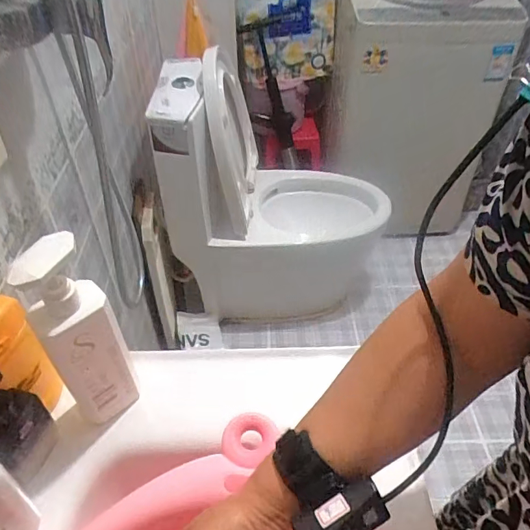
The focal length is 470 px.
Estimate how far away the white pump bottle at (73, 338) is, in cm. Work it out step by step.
Endpoints: (32, 244), (123, 411)
Actual size ≈ 19.3 cm
Size in pixels = √((123 − 32)² + (411 − 244)²) = 190 px
Depth = focal length × actual size / size in pixels = 470 × 19.3 / 190 = 47.7 cm
